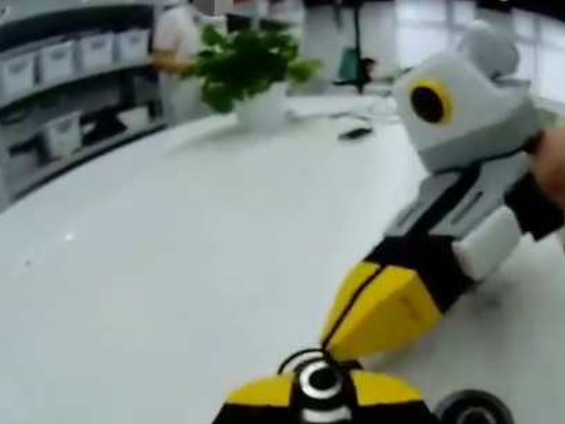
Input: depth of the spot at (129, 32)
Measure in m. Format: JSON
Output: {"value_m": 1.763}
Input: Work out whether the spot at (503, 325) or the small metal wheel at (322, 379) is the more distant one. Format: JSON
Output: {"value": "spot at (503, 325)"}
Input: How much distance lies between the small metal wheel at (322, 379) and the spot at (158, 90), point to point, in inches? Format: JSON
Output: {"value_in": 128.7}
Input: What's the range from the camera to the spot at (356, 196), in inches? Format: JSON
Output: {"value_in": 13.2}
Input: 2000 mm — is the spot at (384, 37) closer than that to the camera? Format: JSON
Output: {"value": false}
